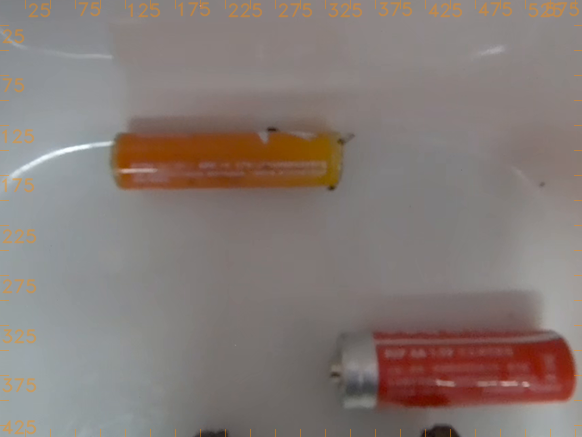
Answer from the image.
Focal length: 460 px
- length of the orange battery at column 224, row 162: 44 millimeters
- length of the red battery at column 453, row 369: 51 millimeters
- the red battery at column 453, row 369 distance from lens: 93 millimeters
